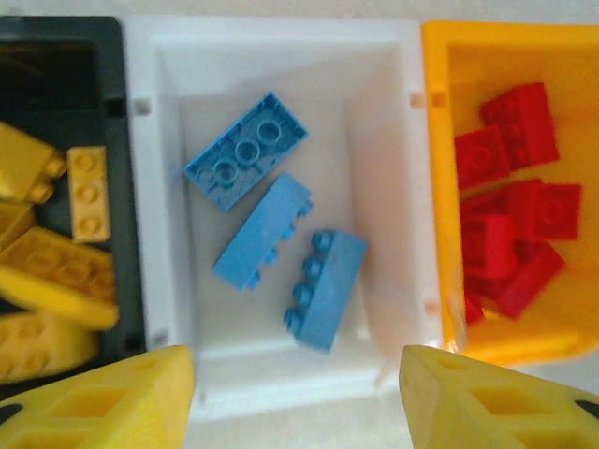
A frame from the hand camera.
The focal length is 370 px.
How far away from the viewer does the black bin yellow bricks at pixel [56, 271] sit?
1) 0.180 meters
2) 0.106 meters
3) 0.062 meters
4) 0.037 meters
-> 1) 0.180 meters
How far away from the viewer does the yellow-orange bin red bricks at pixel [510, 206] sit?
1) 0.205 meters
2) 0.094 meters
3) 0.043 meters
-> 1) 0.205 meters
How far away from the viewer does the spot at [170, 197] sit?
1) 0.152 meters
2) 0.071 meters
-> 1) 0.152 meters
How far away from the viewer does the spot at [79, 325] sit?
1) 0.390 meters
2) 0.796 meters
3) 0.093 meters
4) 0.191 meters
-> 4) 0.191 meters
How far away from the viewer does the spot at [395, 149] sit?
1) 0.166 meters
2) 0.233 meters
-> 1) 0.166 meters
